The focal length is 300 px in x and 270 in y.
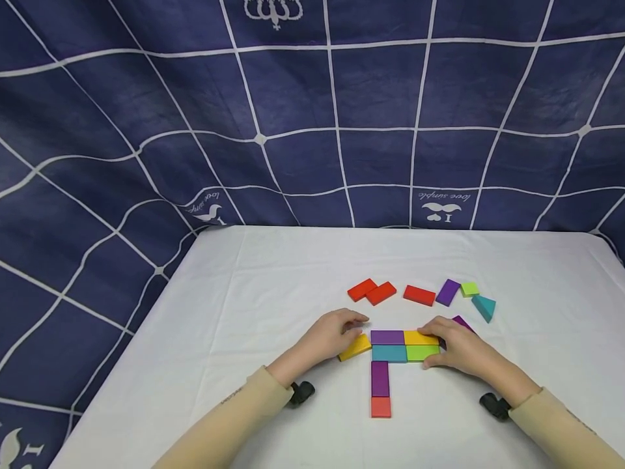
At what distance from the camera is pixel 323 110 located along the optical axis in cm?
56.6

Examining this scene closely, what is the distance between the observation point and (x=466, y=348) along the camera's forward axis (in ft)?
1.38

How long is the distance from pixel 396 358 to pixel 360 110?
502 mm

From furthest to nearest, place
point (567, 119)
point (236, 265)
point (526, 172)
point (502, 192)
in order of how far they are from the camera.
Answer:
point (236, 265), point (502, 192), point (526, 172), point (567, 119)

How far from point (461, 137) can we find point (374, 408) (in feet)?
1.82

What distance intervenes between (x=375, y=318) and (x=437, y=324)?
0.12m

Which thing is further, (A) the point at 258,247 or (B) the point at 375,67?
(A) the point at 258,247

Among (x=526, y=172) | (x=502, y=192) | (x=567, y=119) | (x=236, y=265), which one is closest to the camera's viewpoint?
(x=567, y=119)

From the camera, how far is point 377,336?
1.773 ft

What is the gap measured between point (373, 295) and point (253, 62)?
0.52 meters

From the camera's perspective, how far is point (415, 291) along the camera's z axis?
0.59m

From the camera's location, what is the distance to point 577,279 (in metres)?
0.55

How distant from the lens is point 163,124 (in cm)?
62.6

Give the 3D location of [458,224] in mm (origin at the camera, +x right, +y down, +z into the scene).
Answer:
(366, -28, 710)

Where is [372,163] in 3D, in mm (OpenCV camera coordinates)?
(130, -172, 636)

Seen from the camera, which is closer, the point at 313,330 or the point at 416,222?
the point at 313,330

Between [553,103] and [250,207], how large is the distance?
0.68 meters

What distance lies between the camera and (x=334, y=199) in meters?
0.72

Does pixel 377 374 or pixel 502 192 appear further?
pixel 502 192

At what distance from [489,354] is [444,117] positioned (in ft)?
1.47

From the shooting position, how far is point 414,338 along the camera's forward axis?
0.52 m

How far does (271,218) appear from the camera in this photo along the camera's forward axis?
814mm

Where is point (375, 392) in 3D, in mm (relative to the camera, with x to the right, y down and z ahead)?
(102, 284, 474)
